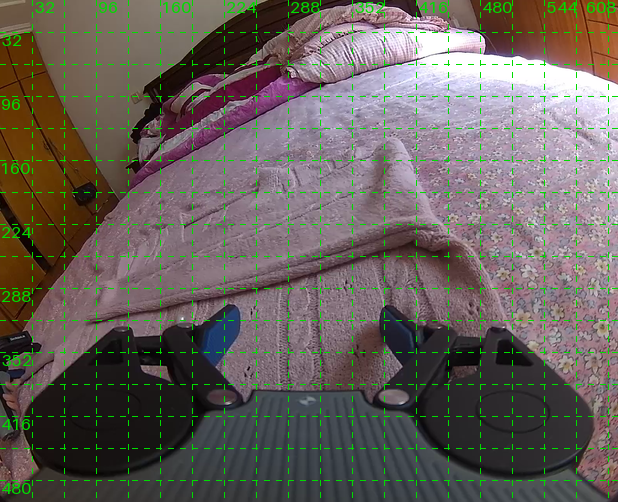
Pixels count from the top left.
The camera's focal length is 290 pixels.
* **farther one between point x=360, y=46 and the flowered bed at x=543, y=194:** point x=360, y=46
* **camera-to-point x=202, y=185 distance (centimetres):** 56.2
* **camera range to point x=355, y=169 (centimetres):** 29.1
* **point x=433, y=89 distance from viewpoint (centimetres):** 51.5
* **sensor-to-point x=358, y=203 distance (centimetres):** 23.6
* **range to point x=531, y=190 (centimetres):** 18.6
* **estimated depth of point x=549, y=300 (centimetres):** 11.9
